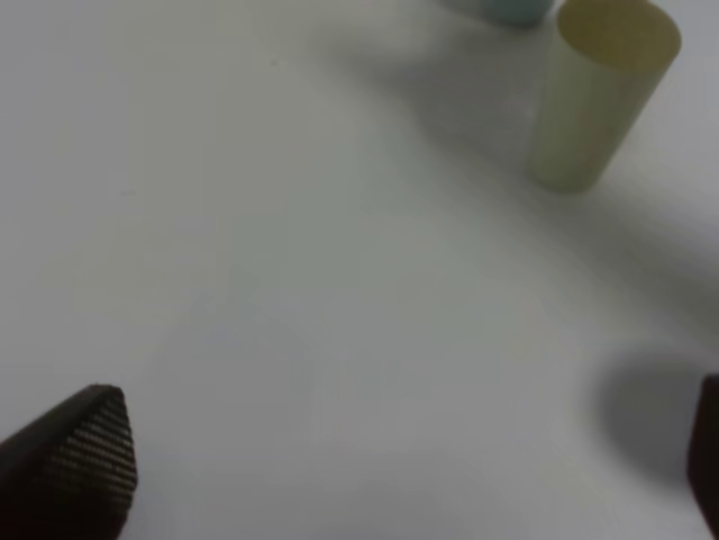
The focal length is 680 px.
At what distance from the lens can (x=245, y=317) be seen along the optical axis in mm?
337

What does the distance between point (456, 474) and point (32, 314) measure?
0.215 meters

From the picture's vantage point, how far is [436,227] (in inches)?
15.00

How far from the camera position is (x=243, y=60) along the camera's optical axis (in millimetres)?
477

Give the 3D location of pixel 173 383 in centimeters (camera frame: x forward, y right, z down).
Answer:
(31.3, -8.4, 5.3)

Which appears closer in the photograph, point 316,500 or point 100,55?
point 316,500

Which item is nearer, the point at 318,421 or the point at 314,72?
the point at 318,421

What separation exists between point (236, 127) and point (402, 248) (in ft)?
0.461

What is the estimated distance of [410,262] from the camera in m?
0.364

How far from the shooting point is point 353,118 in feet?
1.444

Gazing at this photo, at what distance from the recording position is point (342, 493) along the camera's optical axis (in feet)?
0.927

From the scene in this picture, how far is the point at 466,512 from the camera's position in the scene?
0.917 feet

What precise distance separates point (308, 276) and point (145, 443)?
0.375 ft

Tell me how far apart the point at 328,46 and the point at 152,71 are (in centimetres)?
12.4

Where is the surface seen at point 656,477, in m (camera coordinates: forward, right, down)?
(0.292, 0.126, 0.089)

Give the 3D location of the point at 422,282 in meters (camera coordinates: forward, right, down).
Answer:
(0.355, 0.034, 0.009)

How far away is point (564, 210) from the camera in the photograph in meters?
0.393

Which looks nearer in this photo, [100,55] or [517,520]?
[517,520]

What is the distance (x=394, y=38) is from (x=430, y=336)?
0.261m

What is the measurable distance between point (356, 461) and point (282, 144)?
0.689ft

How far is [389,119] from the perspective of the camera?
0.440 m
